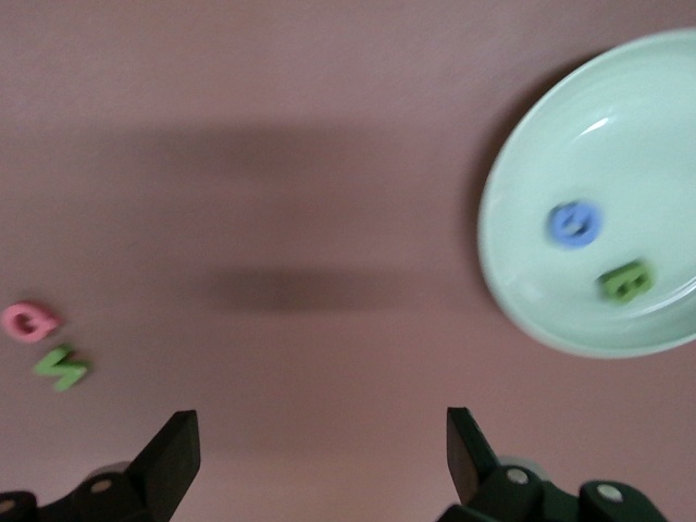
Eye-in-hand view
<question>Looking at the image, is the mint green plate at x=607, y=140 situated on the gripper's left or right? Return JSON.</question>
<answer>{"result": "right"}</answer>
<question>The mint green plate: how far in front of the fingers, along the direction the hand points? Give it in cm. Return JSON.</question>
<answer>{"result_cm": 11}</answer>
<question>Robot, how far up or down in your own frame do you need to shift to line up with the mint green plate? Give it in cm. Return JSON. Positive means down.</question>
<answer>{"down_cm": -12}</answer>
